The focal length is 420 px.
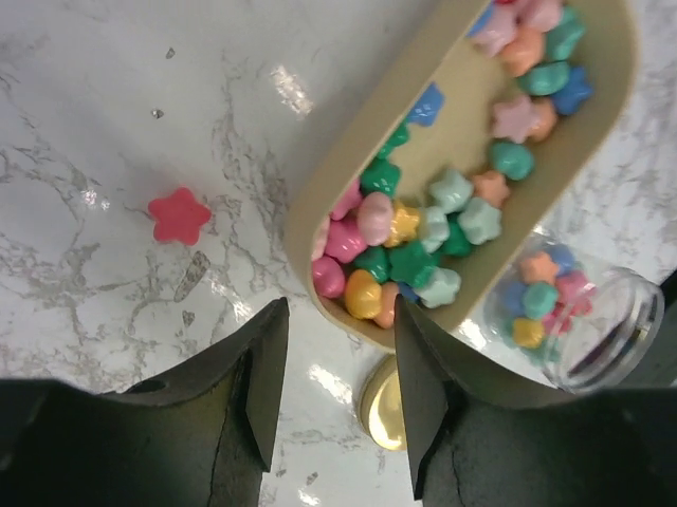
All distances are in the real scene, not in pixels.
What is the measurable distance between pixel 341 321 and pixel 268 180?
0.072 meters

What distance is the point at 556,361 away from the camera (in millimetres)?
253

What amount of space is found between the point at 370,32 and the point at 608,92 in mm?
126

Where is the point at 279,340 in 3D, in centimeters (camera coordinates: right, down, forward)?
(-2.0, 2.6, 12.8)

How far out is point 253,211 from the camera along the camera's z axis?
0.191 meters

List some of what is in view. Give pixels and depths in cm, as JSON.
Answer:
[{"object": "tan oval tray", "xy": [316, 201], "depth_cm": 16.7}]

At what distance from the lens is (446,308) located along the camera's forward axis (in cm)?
21.9

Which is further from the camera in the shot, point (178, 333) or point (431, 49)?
point (178, 333)

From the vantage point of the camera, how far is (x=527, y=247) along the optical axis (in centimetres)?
27.6

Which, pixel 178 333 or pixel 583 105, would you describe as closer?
pixel 178 333

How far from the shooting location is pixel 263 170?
0.186 meters

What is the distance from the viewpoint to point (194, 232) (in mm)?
170

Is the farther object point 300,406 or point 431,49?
point 300,406

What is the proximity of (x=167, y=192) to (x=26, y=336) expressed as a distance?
84mm

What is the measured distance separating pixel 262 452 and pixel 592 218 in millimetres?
285

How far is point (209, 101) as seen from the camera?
0.548 ft

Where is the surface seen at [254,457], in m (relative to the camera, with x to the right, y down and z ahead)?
(-0.020, 0.046, 0.094)

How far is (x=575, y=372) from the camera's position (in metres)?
0.255
